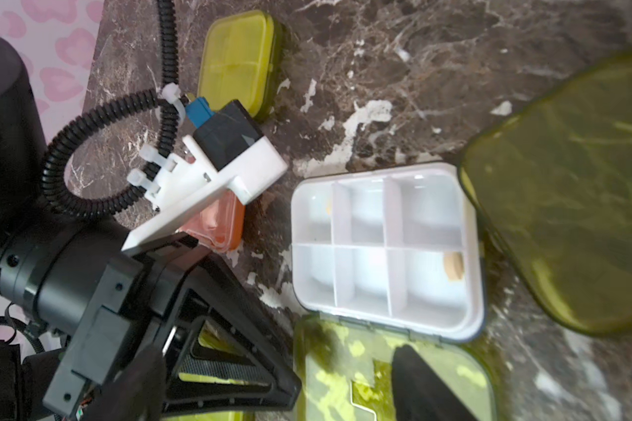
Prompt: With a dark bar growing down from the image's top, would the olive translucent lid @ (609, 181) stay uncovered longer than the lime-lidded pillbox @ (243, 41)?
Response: Yes.

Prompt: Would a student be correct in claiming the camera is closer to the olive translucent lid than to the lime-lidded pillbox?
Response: Yes.

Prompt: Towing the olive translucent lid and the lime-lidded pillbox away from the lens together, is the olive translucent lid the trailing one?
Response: Yes.

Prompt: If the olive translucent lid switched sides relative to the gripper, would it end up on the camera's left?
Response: Yes.

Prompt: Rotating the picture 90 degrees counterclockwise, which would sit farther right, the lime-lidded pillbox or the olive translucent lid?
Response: The olive translucent lid.

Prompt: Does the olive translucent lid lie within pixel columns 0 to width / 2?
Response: No.

